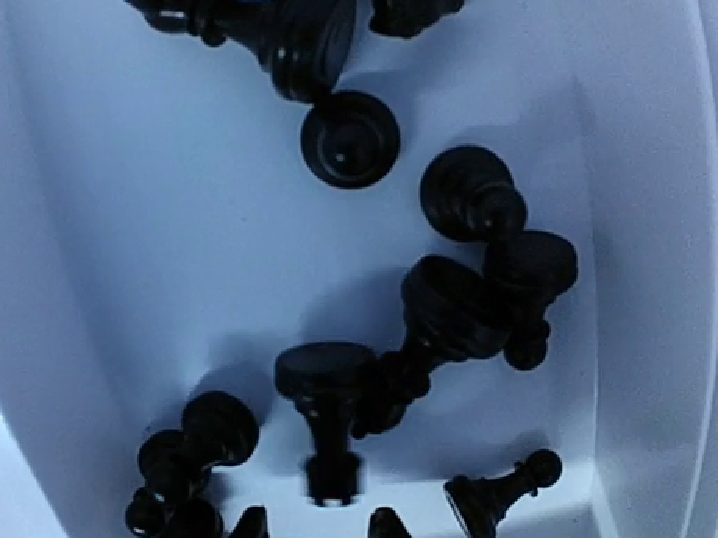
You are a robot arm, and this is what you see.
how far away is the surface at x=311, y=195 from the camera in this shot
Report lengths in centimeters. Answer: 8.7cm
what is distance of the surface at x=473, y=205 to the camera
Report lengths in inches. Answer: 3.0in
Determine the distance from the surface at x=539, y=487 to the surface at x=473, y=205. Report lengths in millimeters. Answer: 63mm
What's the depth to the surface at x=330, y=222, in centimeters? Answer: 8.9cm
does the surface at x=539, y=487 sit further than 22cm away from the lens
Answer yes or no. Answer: No
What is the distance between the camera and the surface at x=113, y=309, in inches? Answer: 3.6in
